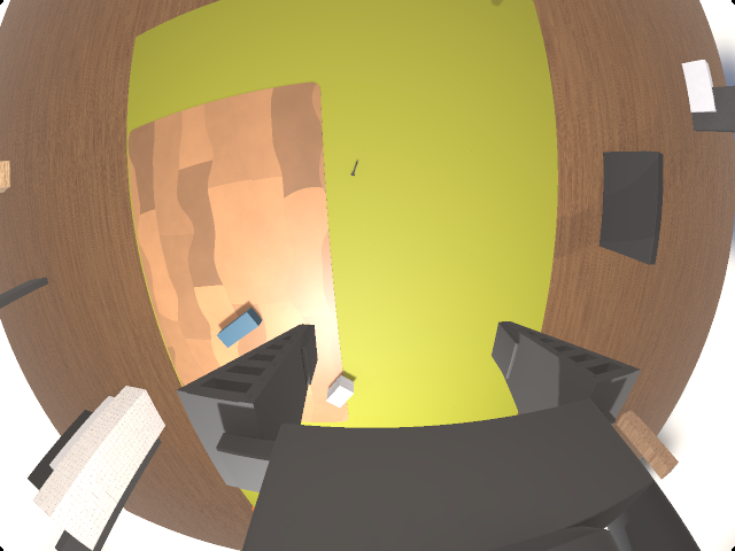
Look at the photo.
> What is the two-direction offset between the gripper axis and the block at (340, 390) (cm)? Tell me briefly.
Approximately 6.4 cm left and 25.5 cm down.
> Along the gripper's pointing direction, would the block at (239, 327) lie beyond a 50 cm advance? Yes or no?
no
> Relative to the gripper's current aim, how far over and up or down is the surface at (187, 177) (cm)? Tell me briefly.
About 29.6 cm left and 9.5 cm up.
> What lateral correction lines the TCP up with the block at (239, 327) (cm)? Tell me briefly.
22.2 cm left to line up with the block at (239, 327).
